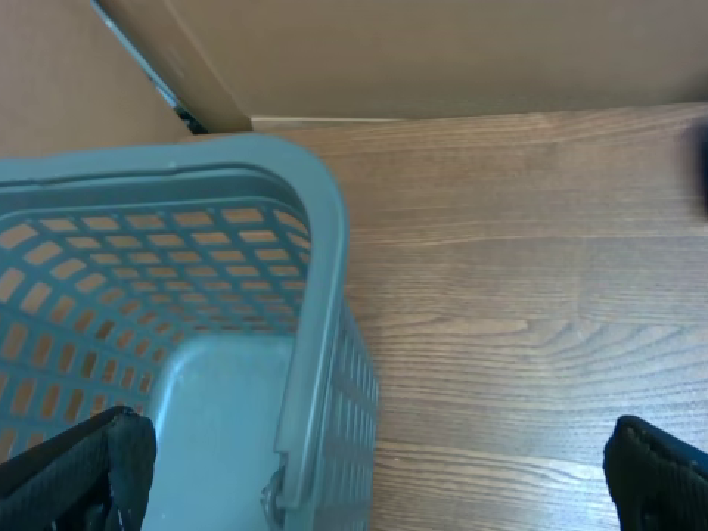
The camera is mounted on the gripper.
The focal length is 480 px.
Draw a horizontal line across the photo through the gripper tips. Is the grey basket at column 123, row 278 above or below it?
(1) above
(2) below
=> (1) above
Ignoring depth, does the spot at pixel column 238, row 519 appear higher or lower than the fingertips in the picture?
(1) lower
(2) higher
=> (1) lower
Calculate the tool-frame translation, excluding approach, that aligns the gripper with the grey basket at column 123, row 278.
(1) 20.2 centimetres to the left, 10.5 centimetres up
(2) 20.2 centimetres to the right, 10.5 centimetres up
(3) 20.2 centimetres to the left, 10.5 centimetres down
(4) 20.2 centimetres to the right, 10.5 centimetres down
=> (3) 20.2 centimetres to the left, 10.5 centimetres down
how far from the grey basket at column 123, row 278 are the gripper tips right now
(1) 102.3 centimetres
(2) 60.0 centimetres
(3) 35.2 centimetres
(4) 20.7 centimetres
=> (3) 35.2 centimetres
